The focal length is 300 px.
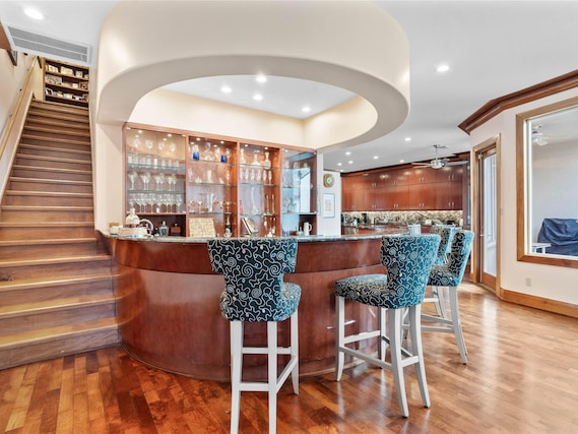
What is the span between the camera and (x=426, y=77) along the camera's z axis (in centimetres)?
349

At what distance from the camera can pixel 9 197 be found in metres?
3.63

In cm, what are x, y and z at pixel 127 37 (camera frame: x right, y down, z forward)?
(-116, -128, 213)

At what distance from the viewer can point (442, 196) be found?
8.67 metres

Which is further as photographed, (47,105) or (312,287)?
(47,105)

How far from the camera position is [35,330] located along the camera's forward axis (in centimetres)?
264

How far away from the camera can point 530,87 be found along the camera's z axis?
12.7 ft

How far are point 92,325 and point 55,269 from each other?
873 mm

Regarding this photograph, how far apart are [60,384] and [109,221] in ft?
6.02

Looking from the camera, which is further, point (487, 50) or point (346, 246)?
point (487, 50)

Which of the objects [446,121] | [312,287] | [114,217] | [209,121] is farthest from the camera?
[446,121]

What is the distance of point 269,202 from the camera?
4839 mm

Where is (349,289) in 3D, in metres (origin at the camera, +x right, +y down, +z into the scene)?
(0.42, 0.50, 2.08)

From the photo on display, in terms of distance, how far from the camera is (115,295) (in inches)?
122

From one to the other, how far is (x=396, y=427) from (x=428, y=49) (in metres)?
3.06

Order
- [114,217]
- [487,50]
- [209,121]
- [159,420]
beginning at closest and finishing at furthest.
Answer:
[159,420], [487,50], [114,217], [209,121]

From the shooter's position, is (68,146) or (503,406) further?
(68,146)

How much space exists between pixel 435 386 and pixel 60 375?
275 cm

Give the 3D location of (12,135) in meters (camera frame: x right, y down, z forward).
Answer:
(-3.69, -1.08, 3.95)

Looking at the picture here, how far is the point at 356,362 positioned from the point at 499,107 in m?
4.21

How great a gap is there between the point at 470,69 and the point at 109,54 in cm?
354

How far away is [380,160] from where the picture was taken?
882cm

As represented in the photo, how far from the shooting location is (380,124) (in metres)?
3.35
